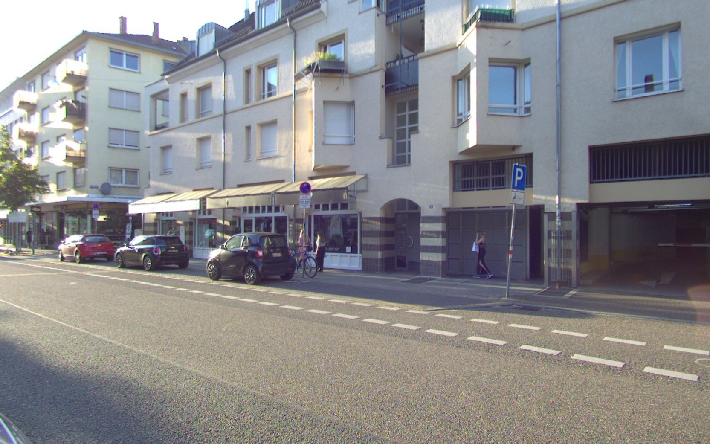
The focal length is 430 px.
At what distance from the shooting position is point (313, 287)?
12.3 m

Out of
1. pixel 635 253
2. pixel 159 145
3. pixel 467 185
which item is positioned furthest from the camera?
pixel 159 145

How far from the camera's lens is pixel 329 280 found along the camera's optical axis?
13865 mm

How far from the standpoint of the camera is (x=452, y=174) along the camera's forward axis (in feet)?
46.4

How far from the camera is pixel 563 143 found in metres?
11.9

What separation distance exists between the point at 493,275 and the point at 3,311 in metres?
12.5

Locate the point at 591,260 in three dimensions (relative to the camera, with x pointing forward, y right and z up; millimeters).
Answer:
(15094, 8305, -1324)

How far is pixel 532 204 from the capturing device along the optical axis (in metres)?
12.5

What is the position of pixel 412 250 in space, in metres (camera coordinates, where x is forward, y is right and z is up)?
(16.47, 2.23, -1.06)

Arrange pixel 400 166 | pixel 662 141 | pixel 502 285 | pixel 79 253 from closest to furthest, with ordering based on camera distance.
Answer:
pixel 662 141 < pixel 502 285 < pixel 400 166 < pixel 79 253

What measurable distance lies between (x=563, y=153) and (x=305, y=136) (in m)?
10.1

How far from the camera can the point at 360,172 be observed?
16.2 meters

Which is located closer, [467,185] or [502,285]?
[502,285]

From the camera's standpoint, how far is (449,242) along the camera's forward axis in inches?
608

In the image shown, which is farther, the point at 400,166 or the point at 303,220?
the point at 303,220

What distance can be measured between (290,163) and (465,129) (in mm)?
8165

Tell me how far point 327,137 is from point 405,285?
680 cm

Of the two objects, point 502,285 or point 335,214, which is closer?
point 502,285

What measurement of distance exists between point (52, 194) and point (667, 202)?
43.4m

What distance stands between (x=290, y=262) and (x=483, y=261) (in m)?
6.28

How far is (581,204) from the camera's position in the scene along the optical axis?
12.0 meters

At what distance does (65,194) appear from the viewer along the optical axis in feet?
115

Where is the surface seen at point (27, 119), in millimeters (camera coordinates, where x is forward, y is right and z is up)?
(41486, -32365, 9856)
